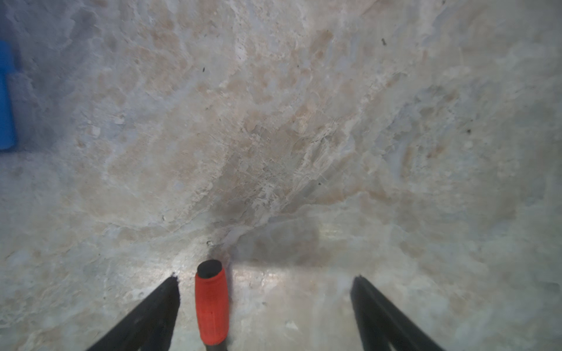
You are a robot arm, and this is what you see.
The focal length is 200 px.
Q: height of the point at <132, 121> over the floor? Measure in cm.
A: Roughly 0.0 cm
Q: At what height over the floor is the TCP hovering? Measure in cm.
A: Roughly 3.3 cm
